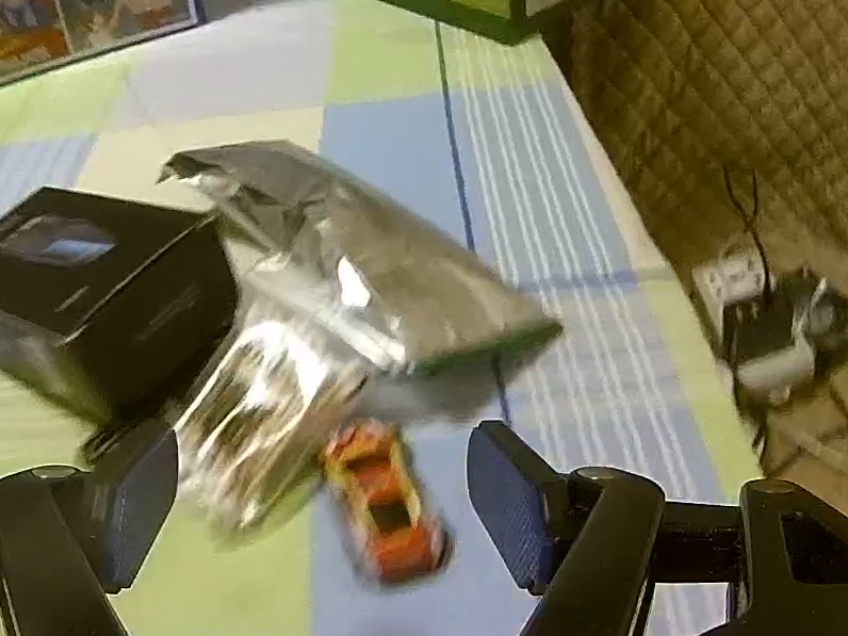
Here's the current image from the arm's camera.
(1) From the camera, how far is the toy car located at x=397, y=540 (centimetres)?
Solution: Close to 24.3 cm.
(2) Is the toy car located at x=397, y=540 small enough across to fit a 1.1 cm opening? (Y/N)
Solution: N
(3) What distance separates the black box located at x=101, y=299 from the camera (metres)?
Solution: Estimated at 0.275 m.
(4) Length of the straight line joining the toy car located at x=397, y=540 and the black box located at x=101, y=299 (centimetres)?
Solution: I'd say 13.1 cm.
